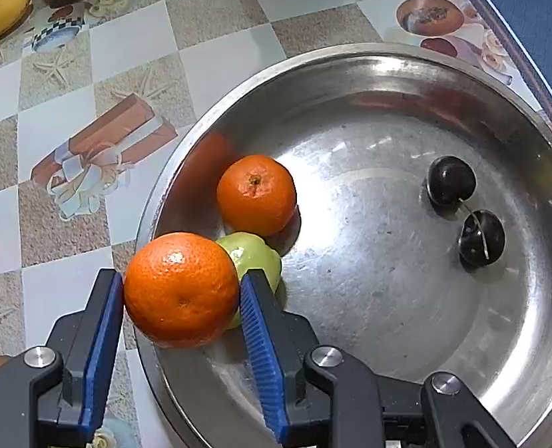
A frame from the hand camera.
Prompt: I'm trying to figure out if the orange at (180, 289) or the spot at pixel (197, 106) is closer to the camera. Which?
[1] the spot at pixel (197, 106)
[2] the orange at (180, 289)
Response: [2]

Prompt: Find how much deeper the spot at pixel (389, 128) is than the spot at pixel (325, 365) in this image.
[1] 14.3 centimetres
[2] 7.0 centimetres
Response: [1]

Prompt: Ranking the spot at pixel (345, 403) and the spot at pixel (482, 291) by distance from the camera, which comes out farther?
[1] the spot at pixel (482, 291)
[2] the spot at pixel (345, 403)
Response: [1]

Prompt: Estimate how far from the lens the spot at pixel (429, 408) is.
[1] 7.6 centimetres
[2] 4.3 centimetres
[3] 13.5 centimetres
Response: [1]

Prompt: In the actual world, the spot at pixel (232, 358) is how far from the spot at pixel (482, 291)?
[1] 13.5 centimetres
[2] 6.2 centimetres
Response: [1]

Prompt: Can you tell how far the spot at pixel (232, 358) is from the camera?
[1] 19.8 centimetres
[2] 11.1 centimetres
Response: [1]

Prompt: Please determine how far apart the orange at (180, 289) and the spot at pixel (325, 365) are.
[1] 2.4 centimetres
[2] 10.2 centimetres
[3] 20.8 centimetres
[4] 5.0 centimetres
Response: [4]

